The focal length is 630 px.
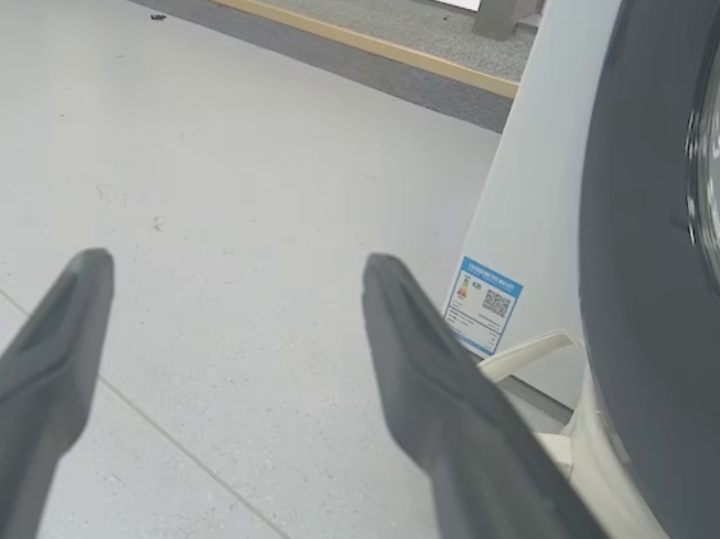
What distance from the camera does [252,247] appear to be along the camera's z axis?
936mm

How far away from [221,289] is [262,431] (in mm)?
234

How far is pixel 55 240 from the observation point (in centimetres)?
86.2

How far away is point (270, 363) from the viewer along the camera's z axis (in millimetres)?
764

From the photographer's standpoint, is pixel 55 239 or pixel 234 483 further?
pixel 55 239

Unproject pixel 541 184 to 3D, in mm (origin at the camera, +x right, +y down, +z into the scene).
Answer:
(171, -83, 641)

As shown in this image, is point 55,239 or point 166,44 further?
point 166,44

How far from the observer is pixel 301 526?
0.613m

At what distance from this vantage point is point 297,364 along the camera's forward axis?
0.769m

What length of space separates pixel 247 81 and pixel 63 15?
0.656 meters

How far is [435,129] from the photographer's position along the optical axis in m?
1.363

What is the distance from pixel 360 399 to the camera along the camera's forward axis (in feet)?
2.448

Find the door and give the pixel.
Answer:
[666,291]

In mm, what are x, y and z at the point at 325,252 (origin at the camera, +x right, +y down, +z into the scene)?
(-56, -25, 957)

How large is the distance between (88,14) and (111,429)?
1431 mm

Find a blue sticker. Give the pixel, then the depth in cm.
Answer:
(489,304), 75.0 cm

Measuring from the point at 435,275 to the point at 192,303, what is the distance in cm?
35.7

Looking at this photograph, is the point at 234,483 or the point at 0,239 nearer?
the point at 234,483

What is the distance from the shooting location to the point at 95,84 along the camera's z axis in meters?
1.289

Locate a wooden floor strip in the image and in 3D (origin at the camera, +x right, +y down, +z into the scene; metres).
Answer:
[310, 17], at (-0.123, -0.622, 1.508)
